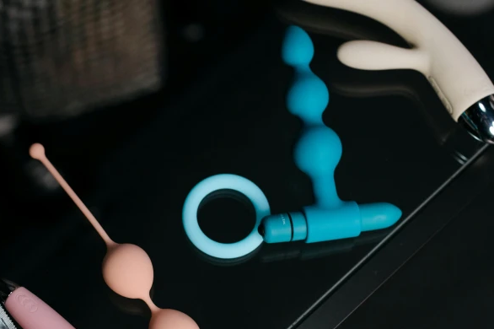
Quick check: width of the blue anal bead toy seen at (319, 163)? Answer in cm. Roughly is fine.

3 cm

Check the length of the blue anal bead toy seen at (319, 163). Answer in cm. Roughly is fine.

14 cm

